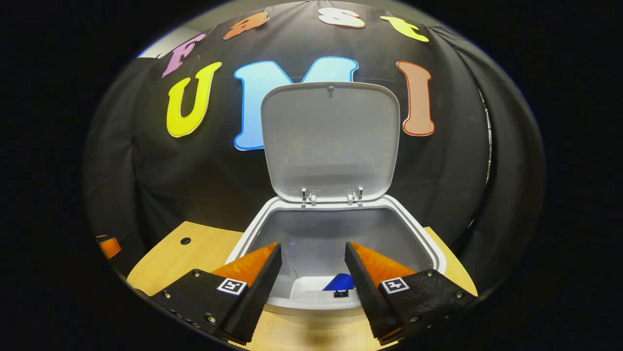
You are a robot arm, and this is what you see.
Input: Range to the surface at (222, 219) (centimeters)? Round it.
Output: 51
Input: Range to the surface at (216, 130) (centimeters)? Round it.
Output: 36
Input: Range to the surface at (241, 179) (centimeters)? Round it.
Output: 43
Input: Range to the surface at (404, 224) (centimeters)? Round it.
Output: 16
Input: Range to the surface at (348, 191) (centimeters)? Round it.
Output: 23
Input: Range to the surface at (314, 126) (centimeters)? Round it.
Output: 19
